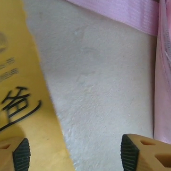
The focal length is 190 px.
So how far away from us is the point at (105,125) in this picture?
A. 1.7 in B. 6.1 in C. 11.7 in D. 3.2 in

B

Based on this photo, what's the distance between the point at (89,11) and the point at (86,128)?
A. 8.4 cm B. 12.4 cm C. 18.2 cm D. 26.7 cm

A

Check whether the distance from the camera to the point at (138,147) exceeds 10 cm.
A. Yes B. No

B

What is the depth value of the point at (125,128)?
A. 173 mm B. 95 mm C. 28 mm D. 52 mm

A

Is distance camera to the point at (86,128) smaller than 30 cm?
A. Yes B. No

A

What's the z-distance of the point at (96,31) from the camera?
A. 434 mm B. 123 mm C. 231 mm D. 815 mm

B

